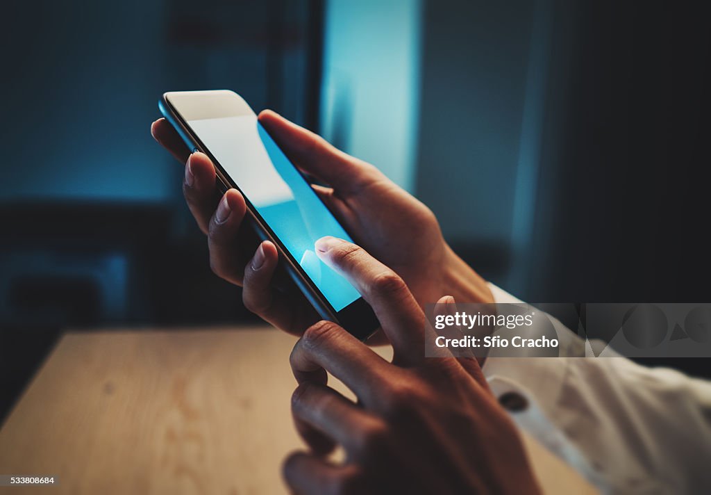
What is the distance between the camera and the smartphone? (Unit: m) Answer in a sentence.
The smartphone has a depth from the camera of 0.301 m.
Estimate how far from the lens the surface at (696, 393) is. (Unit: m) Answer in a sentence.
Measured from the camera, the surface at (696, 393) is 0.293 m away.
how far away is the surface at (445, 393) from the camera in this shot
(Unit: m) Answer in a sentence.
As far as I can tell, the surface at (445, 393) is 0.230 m from the camera.
